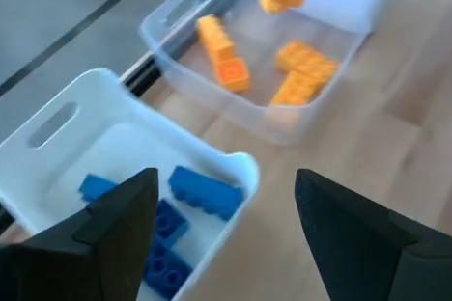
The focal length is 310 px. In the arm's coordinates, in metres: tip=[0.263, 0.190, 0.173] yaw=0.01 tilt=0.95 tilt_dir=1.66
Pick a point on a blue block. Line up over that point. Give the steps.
Blue block: pixel (203, 191)
Where the gripper would land: (243, 274)
Error right in the image ≈ -0.029 m
Error up in the image ≈ 0.061 m
Image right, in the arm's axes = (cos(yaw), sin(yaw)) = (cos(0.01), sin(0.01)) = (1.000, 0.010)
Image up, in the arm's axes = (-sin(yaw), cos(yaw)) = (-0.010, 1.000)
Move = error right × image right + error up × image up = -0.029 × (1.000, 0.010) + 0.061 × (-0.010, 1.000) = (-0.030, 0.061) m
Target = tip + move = (0.263, 0.190) + (-0.030, 0.061) = (0.233, 0.251) m
Length of the move = √((-0.030)² + 0.061²) = 0.068 m
Lined up to begin with (within 0.02 m)? 0.068 ≥ 0.02, so no
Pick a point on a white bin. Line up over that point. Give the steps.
White bin: pixel (96, 132)
Where the gripper would land: (243, 274)
Error right in the image ≈ -0.149 m
Error up in the image ≈ 0.143 m
Image right, in the arm's axes = (cos(yaw), sin(yaw)) = (cos(0.01), sin(0.01)) = (1.000, 0.010)
Image up, in the arm's axes = (-sin(yaw), cos(yaw)) = (-0.010, 1.000)
Move = error right × image right + error up × image up = -0.149 × (1.000, 0.010) + 0.143 × (-0.010, 1.000) = (-0.150, 0.142) m
Target = tip + move = (0.263, 0.190) + (-0.150, 0.142) = (0.113, 0.332) m
Length of the move = √((-0.150)² + 0.142²) = 0.207 m
Lined up to begin with (within 0.02 m)? 0.207 ≥ 0.02, so no
